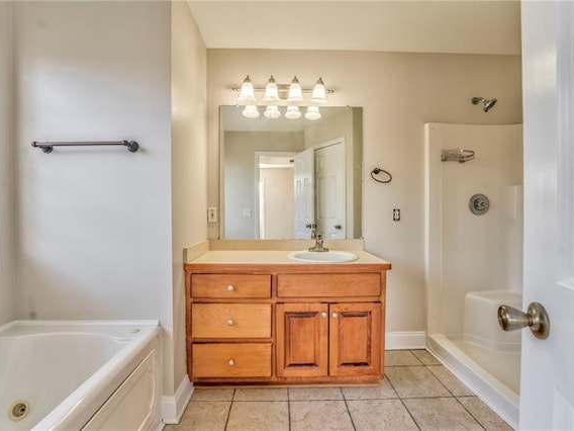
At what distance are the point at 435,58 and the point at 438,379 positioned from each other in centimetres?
243

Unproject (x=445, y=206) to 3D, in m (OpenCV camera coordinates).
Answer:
(1.28, -0.07, 2.37)

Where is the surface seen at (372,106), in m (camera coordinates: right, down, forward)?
(0.69, -0.88, 2.38)

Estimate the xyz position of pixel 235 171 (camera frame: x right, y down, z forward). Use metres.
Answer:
(-0.41, -0.35, 2.35)

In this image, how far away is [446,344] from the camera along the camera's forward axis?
2210 mm

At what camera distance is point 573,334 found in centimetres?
47

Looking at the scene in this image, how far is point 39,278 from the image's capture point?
1.56 meters

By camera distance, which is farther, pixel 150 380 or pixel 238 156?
pixel 238 156

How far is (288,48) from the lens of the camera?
230 centimetres

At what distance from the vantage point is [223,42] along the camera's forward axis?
7.34 feet

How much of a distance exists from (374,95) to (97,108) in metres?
1.95

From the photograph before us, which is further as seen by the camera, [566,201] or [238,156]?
[238,156]

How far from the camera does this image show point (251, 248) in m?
2.34

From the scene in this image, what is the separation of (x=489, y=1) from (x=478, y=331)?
90.0 inches

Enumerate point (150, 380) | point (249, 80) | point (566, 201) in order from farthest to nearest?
point (249, 80), point (150, 380), point (566, 201)

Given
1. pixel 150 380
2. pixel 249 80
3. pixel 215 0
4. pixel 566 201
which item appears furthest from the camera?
pixel 249 80

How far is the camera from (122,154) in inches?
61.1

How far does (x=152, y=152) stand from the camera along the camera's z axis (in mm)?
1552

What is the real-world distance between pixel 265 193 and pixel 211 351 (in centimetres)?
119

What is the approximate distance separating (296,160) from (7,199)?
179cm

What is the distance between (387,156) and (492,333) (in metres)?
1.56

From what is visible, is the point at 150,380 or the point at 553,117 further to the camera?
the point at 150,380

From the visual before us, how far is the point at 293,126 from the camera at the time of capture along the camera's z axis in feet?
7.79
